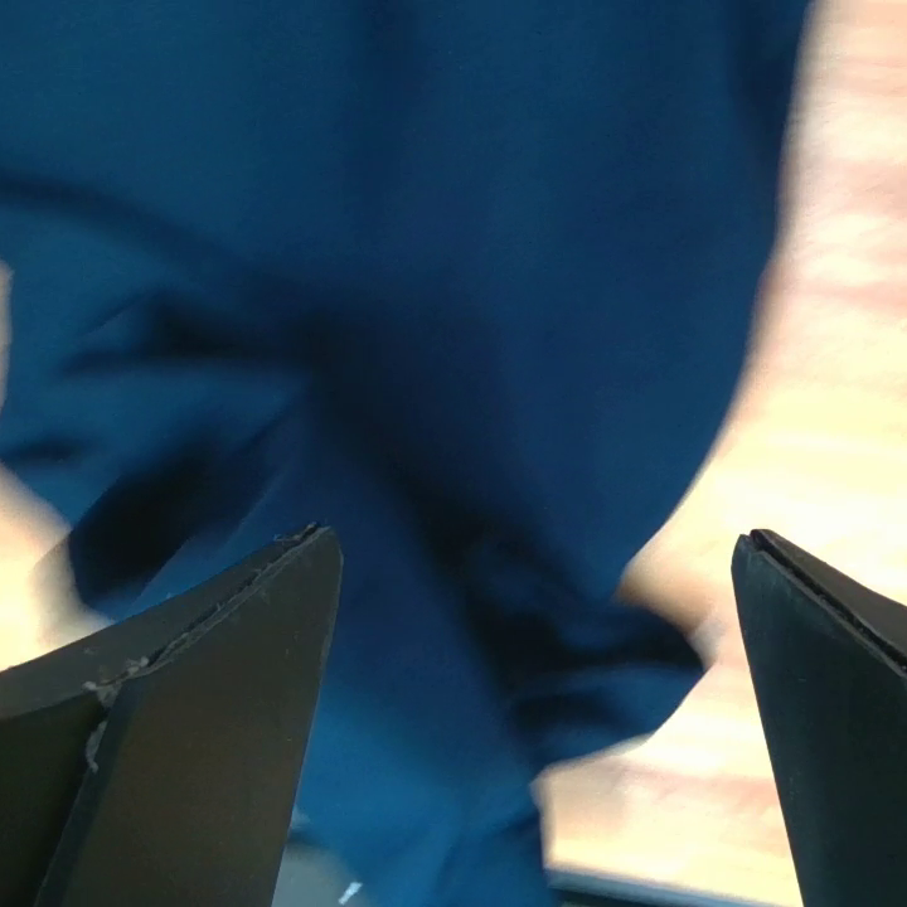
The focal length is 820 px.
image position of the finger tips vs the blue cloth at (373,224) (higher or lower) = lower
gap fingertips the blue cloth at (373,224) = 11.1 centimetres
